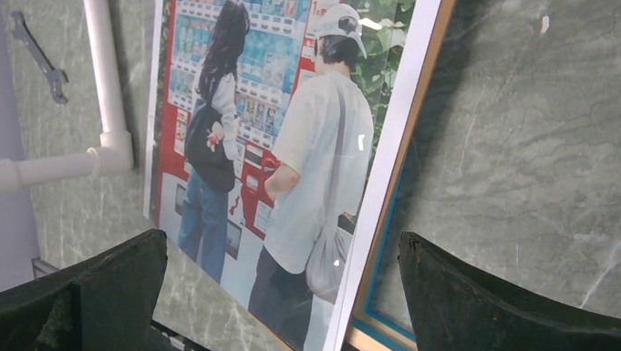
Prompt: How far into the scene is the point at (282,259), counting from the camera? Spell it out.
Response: Thirty centimetres.

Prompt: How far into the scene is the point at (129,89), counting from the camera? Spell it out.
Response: Forty-five centimetres.

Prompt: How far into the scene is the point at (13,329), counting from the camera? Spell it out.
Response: Seven centimetres.

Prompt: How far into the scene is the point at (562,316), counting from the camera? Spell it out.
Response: Seven centimetres.

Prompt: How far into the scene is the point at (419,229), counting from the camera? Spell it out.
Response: Twenty-five centimetres.

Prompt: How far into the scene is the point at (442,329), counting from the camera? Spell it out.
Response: Ten centimetres.

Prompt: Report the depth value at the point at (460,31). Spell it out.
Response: Twenty-two centimetres.

